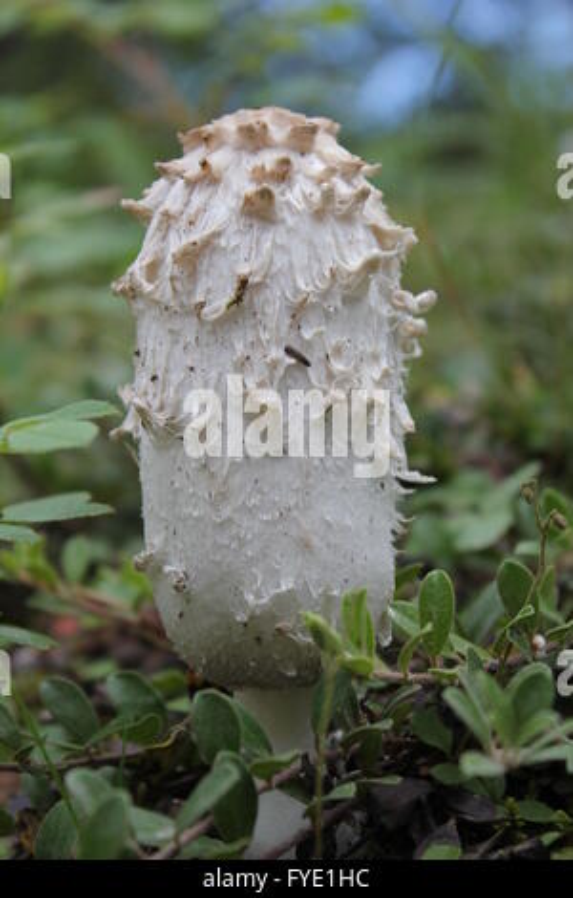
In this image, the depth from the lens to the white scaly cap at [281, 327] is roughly 28.7 cm.
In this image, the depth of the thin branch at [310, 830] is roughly 28.0 cm.
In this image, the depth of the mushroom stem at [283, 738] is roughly 31.2 cm.
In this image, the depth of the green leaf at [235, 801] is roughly 26.7 cm.
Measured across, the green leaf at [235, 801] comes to 0.7 cm.
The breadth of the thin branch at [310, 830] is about 0.2 cm.
